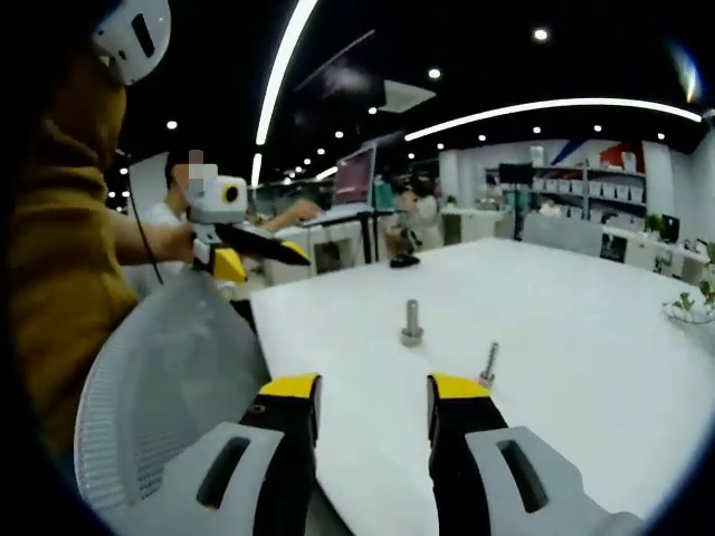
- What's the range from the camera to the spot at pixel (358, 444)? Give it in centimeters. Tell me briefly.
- Close to 17.9 cm.
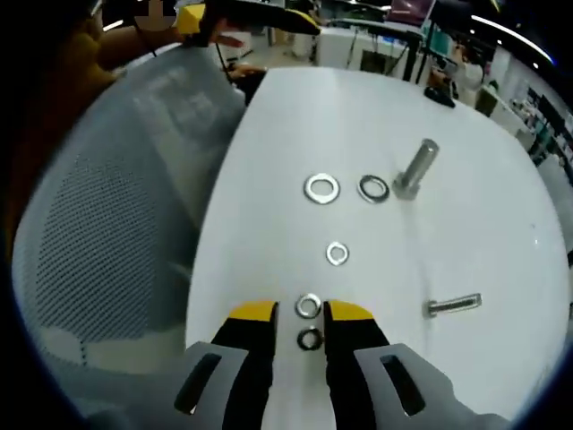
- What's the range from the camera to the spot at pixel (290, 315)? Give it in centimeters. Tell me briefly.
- Close to 12.8 cm.
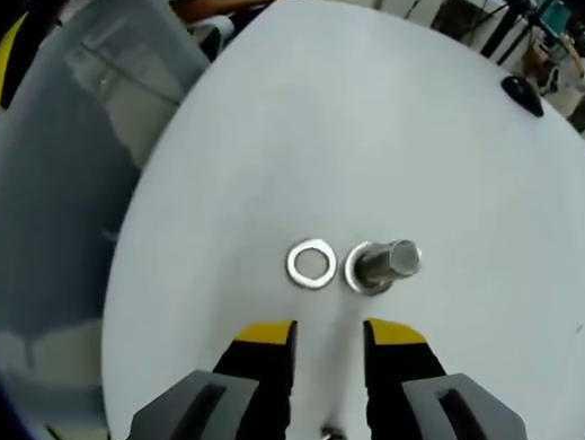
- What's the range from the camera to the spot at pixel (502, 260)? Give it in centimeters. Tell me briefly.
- Close to 16.0 cm.
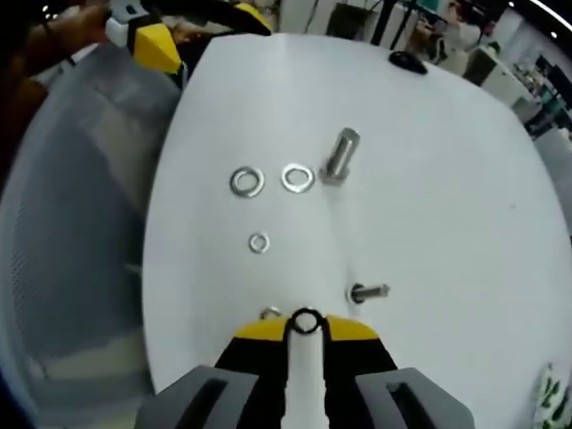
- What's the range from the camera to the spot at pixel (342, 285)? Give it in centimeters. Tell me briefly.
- Close to 19.1 cm.
